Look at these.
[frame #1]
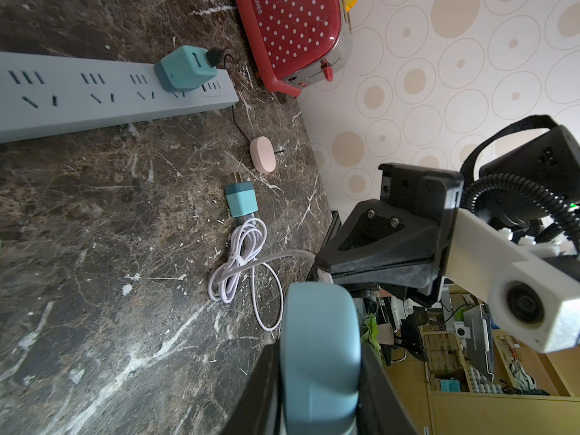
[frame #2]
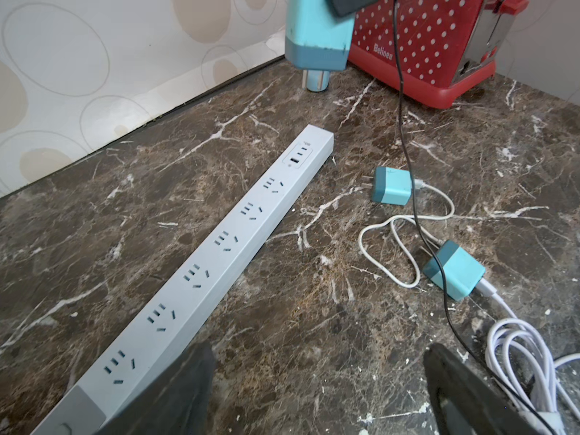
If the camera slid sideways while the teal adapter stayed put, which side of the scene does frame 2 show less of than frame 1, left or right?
right
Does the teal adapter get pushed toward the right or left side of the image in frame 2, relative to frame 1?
right
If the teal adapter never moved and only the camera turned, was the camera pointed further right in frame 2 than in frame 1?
no
